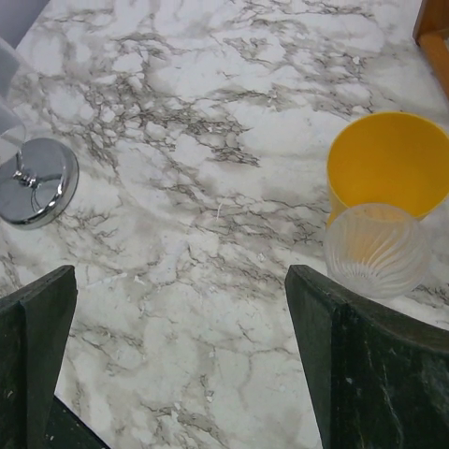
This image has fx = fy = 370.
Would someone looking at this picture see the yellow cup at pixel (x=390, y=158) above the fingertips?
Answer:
Yes
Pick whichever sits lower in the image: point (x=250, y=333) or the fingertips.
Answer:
Point (x=250, y=333)
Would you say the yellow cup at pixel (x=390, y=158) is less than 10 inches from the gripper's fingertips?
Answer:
Yes
